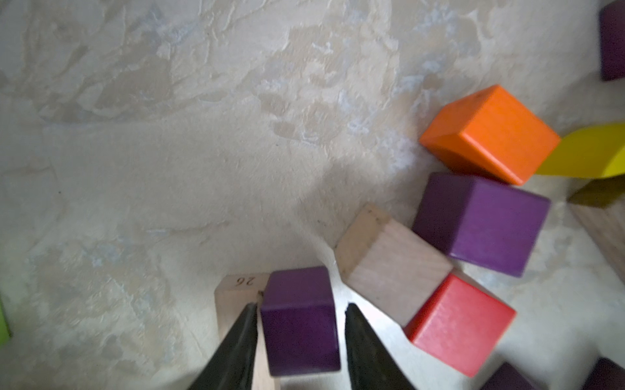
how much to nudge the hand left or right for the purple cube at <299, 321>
0.1 cm left
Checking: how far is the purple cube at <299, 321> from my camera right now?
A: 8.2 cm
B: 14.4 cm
A
